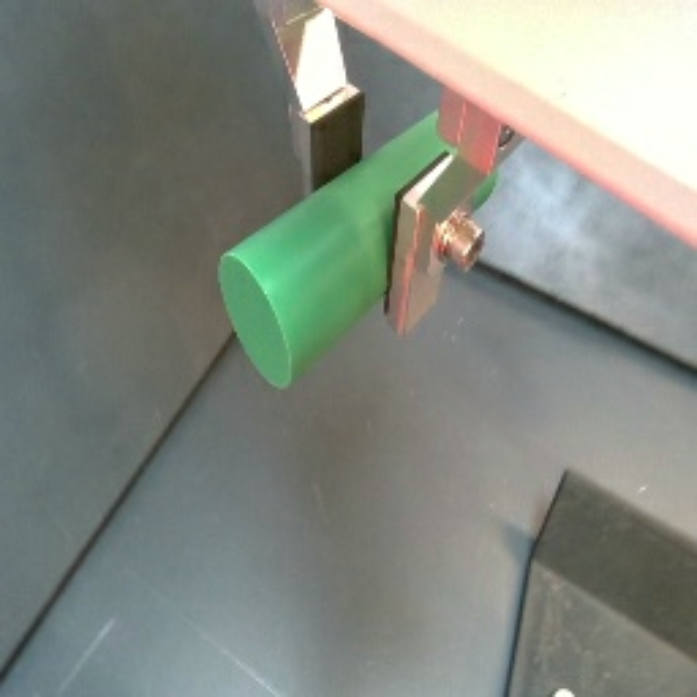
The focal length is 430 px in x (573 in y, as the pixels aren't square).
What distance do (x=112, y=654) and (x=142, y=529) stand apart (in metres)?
0.04

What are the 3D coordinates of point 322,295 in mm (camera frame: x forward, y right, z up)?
(124, -5, 12)

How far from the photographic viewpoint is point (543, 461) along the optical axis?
0.26 metres

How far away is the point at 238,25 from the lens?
0.962 ft

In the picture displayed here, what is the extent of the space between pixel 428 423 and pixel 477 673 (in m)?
0.10

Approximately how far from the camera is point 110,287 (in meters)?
0.23

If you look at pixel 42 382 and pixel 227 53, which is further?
pixel 227 53

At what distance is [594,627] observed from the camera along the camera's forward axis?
0.21 meters

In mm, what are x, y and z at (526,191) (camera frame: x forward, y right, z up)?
(306, 135, 86)

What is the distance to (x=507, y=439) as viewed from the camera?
0.862 feet

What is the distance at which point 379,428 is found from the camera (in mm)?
261

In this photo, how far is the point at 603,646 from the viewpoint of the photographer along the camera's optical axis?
0.21 metres

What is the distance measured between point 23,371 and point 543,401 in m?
0.29

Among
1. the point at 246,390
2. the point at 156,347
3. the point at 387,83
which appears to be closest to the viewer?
the point at 156,347

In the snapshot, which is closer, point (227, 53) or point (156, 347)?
point (156, 347)

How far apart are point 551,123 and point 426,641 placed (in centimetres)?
19.9

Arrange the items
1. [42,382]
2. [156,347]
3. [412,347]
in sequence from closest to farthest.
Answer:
[42,382]
[156,347]
[412,347]

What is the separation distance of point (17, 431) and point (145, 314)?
0.07m

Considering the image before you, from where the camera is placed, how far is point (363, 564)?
22.5 cm

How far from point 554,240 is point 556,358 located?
64 mm

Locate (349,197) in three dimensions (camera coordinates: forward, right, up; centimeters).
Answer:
(13.5, 0.3, 3.7)

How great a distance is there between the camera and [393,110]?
1.080 feet

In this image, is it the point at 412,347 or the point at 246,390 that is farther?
the point at 412,347
